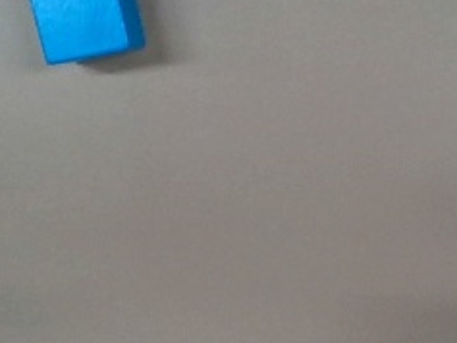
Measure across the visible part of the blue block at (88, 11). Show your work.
Actual size ≈ 5.6 cm
Edges: (37, 22), (136, 2)
Size in pixels = √((136 − 37)² + (22 − 2)²) = 101 px
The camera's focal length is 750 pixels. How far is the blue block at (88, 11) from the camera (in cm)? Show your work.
Distance from the camera = focal length × actual size ÷ size in pixels = 750 × 5.6 ÷ 101 = 41.6 cm
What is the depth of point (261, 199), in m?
0.48
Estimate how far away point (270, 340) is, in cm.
50.8
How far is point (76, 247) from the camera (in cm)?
49.5
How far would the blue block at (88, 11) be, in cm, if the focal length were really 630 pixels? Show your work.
Distance from the camera = focal length × actual size ÷ size in pixels = 630 × 5.6 ÷ 101 = 34.9 cm
